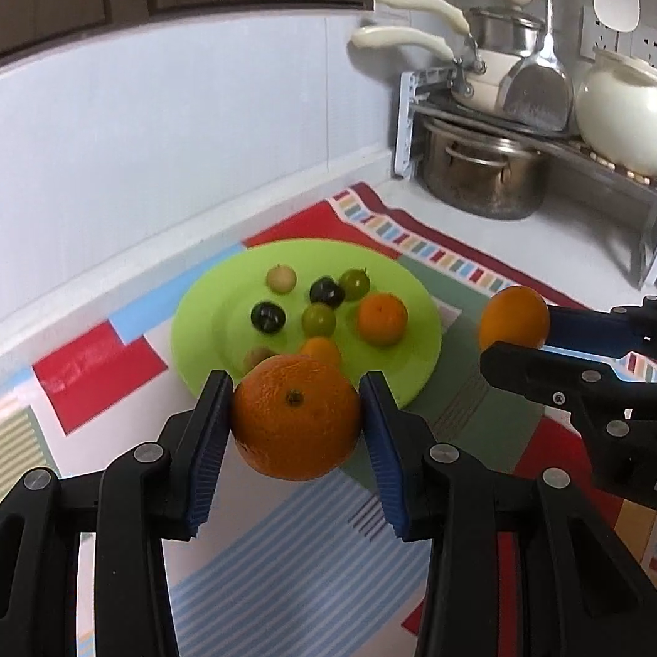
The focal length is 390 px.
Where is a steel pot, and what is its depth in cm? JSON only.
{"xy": [486, 175], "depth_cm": 42.3}
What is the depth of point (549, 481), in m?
0.062
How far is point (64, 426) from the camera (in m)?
0.247
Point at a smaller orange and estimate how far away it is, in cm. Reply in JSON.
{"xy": [381, 317], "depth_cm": 28.4}
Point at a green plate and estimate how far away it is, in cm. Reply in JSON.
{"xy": [214, 334], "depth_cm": 31.0}
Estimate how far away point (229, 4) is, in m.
0.331
